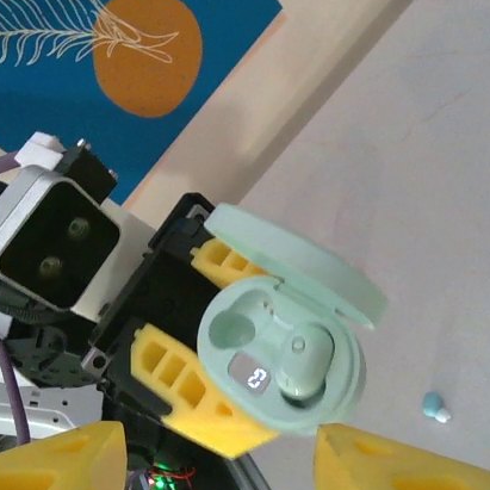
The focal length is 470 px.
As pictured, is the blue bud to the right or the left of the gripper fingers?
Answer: Right
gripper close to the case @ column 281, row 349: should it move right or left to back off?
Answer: Left
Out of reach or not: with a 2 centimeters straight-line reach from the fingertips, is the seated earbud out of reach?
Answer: Yes
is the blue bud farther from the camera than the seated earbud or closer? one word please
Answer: Farther
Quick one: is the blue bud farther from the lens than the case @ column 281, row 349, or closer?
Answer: Farther
